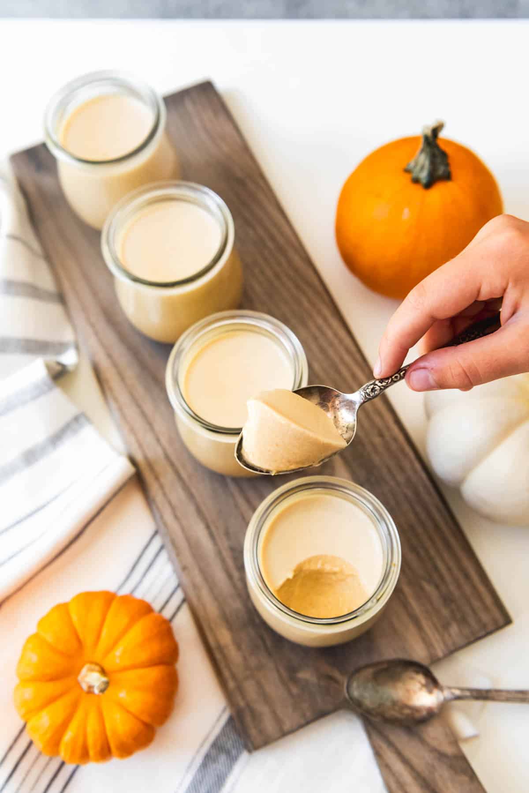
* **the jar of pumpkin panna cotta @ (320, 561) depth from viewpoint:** 0.548 meters
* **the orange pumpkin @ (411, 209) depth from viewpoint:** 0.588 meters
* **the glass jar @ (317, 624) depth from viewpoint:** 0.515 meters
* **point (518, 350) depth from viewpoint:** 0.486 meters
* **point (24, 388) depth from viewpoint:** 0.610 meters
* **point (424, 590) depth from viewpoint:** 0.568 meters
